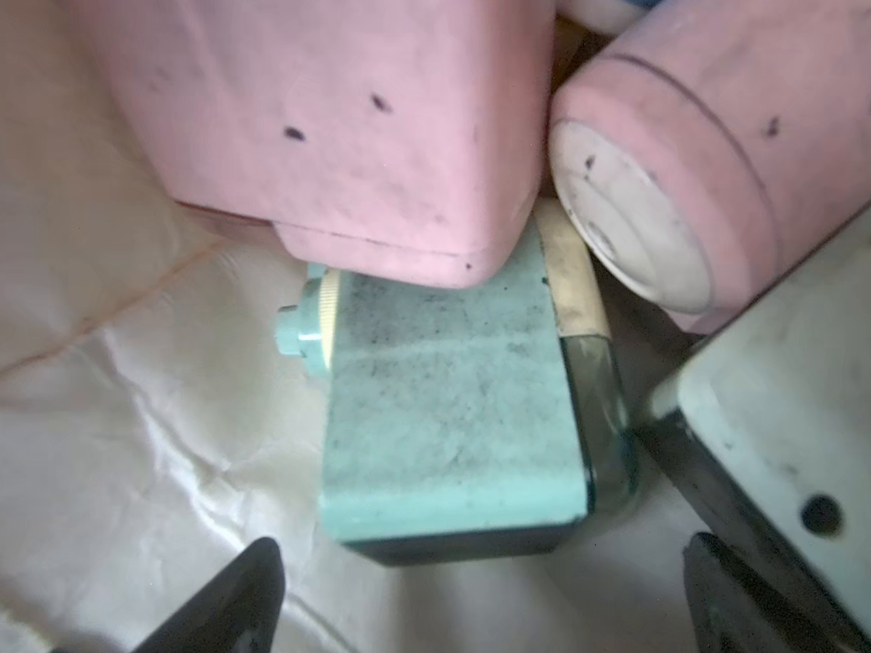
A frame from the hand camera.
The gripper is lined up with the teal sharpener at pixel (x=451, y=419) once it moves 0.6 centimeters left and 3.3 centimeters up.
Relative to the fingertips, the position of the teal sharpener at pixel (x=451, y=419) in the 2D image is higher.
